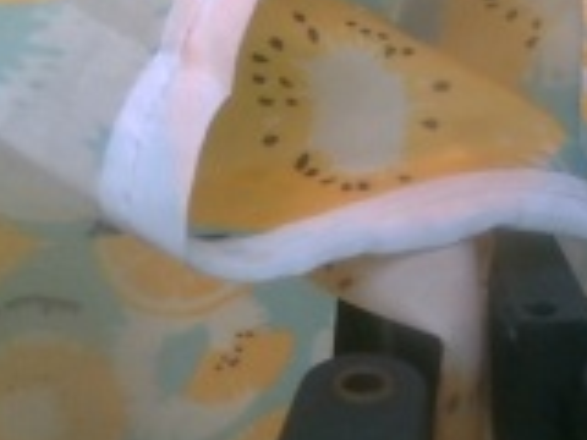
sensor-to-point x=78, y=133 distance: 87 mm
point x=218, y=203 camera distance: 93 mm
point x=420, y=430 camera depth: 64 mm
